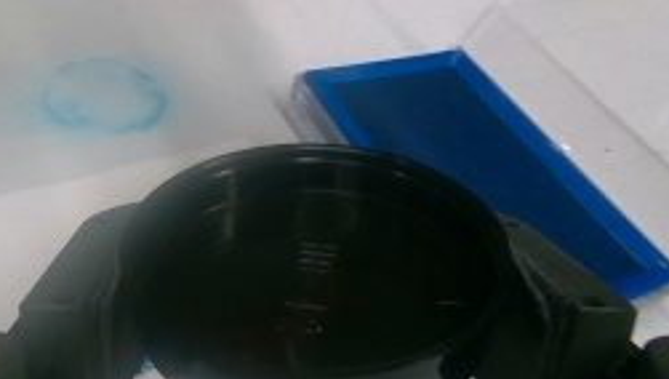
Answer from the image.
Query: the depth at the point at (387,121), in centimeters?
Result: 23.6 centimeters
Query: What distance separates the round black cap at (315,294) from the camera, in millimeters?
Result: 108 millimeters
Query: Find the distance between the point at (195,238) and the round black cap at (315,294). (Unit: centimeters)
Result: 2.9 centimeters
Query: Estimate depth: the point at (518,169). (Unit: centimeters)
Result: 23.6 centimeters
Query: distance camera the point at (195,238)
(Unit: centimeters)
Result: 11.8 centimeters
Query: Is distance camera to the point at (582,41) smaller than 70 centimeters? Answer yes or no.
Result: yes
